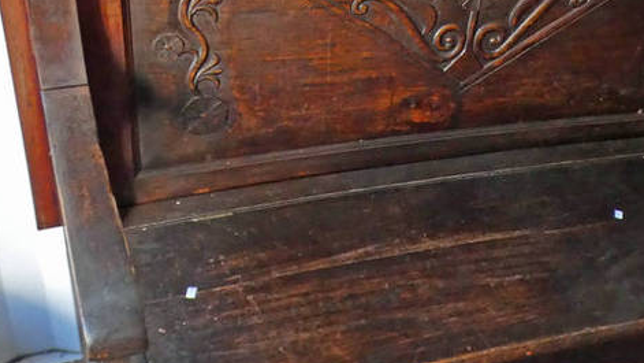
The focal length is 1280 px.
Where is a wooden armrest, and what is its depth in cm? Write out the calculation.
Location: (93, 230)
Opposite edges: (63, 88), (121, 356)
Span in the image = sqrt((121 - 63)**2 + (356 - 88)**2) = 274 px
Physical span ~ 30.6 cm
Depth = focal length * physical span / span in the image = 1280 * 30.6 / 274 = 142.9 cm
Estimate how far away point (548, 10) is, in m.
1.851
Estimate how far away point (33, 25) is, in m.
1.533
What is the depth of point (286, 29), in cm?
169.9
